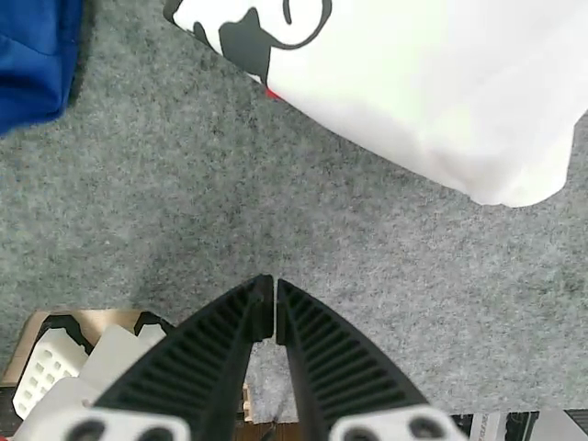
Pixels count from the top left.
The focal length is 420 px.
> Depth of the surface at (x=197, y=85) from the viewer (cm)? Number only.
20.8
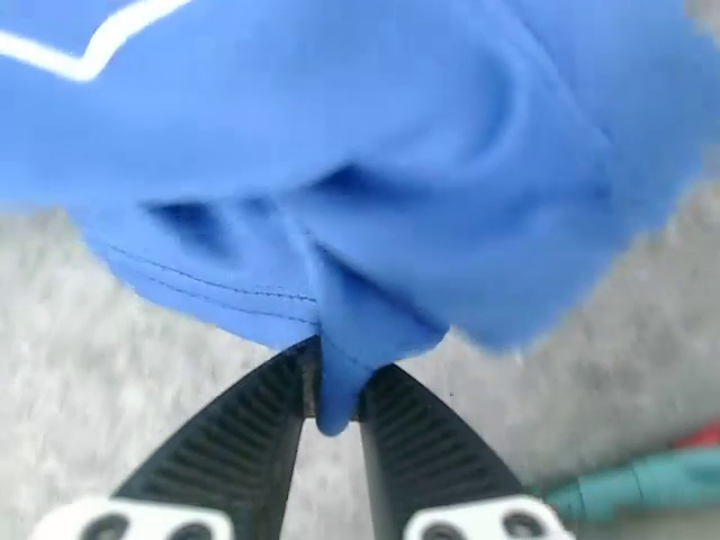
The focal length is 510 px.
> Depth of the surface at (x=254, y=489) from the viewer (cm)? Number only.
8.3
